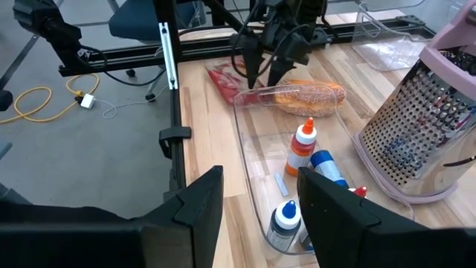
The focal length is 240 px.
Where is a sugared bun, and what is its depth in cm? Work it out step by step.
Position in the image: (308, 100)
Edge pixels: (275, 97), (343, 100)
Size in the image = √((343 − 275)² + (100 − 97)²) = 68 px
Actual size ≈ 13.5 cm
Depth = focal length × actual size ÷ size in the image = 240 × 13.5 ÷ 68 = 47.6 cm
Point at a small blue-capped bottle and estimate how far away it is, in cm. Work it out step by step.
Position in the image: (285, 223)
Edge pixels: (271, 217), (297, 230)
Size in the image = √((297 − 271)² + (230 − 217)²) = 29 px
Actual size ≈ 3.2 cm
Depth = focal length × actual size ÷ size in the image = 240 × 3.2 ÷ 29 = 26.5 cm
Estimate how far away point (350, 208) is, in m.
0.067
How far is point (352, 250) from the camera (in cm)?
6.3
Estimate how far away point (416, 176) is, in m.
0.336
